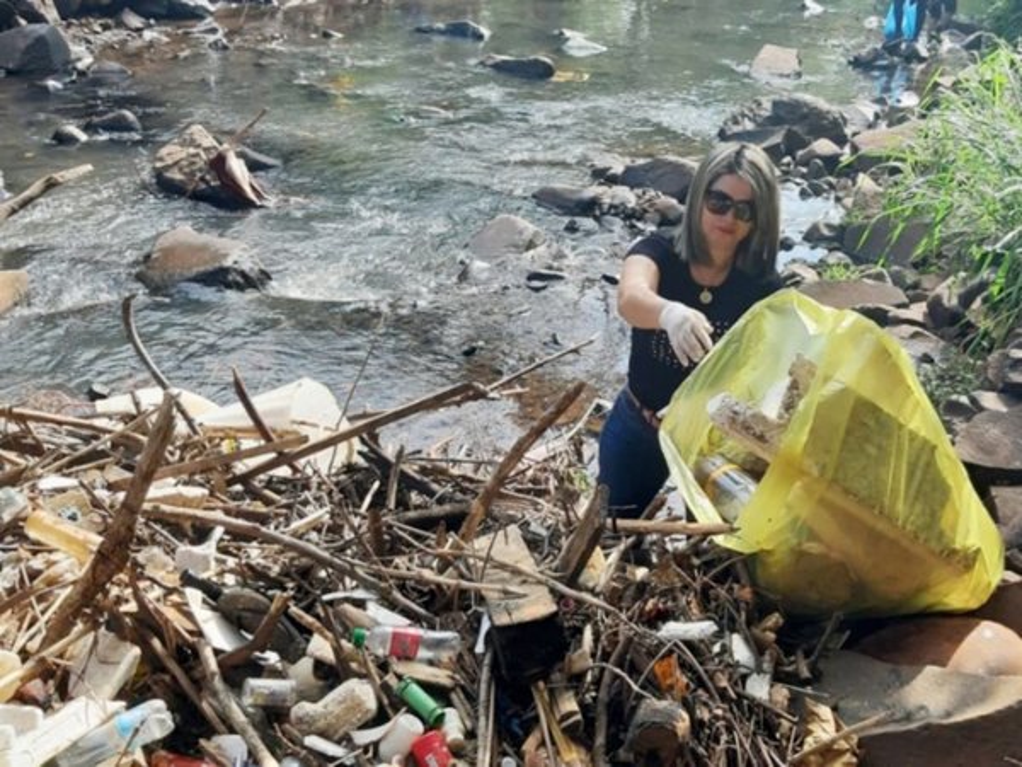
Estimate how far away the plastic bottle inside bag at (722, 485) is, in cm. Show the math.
Opposite edges: (696, 464), (749, 500)
Real size ≈ 17.3 cm
Size in pixels = √((749 − 696)² + (500 − 464)²) = 64 px
Focal length ≈ 1060 px
Depth = focal length × real size ÷ size in pixels = 1060 × 17.3 ÷ 64 = 286.5 cm
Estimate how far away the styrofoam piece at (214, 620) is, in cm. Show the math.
Opposite edges: (182, 588), (242, 646)
Real size ≈ 18.5 cm
Size in pixels = √((242 − 182)² + (646 − 588)²) = 83 px
Depth = focal length × real size ÷ size in pixels = 1060 × 18.5 ÷ 83 = 236.3 cm
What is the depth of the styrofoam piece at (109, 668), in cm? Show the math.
Opposite edges: (68, 664), (138, 664)
Real size ≈ 14.6 cm
Size in pixels = 138 − 68 = 70 px
Depth = focal length × real size ÷ size in pixels = 1060 × 14.6 ÷ 70 = 221.1 cm
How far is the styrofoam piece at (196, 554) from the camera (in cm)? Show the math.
Opposite edges: (177, 569), (223, 528)
Real size ≈ 15.1 cm
Size in pixels = √((223 − 177)² + (569 − 528)²) = 62 px
Depth = focal length × real size ÷ size in pixels = 1060 × 15.1 ÷ 62 = 258.2 cm
